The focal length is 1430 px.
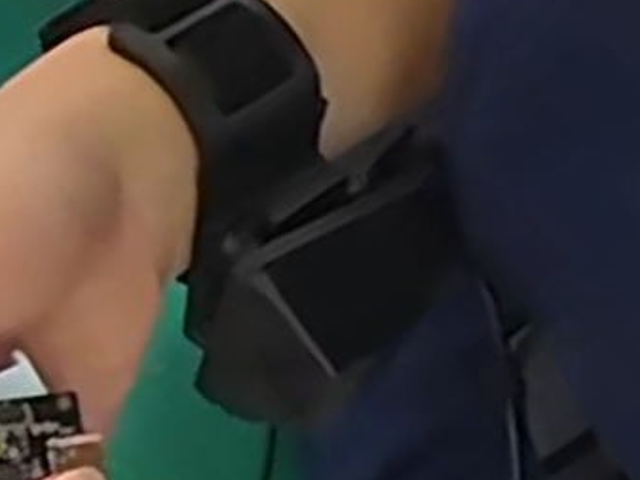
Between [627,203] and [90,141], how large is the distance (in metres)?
0.09

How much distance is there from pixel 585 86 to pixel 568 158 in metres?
0.02

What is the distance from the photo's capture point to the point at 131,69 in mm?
264

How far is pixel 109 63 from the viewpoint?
0.27 m

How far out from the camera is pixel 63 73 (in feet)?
0.86

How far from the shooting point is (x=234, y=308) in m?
0.26

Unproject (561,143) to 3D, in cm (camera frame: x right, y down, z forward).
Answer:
(4.2, -1.7, 25.7)

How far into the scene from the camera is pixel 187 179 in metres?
0.27

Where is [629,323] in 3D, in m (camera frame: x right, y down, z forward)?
(0.054, 0.015, 0.257)

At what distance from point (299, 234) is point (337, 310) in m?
0.03

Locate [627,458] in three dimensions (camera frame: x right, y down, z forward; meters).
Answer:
(0.058, 0.042, 0.277)

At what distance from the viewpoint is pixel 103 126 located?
249mm

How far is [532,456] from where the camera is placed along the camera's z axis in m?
0.33

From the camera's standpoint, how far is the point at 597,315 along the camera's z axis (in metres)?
0.27

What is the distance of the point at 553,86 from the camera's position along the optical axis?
0.25m
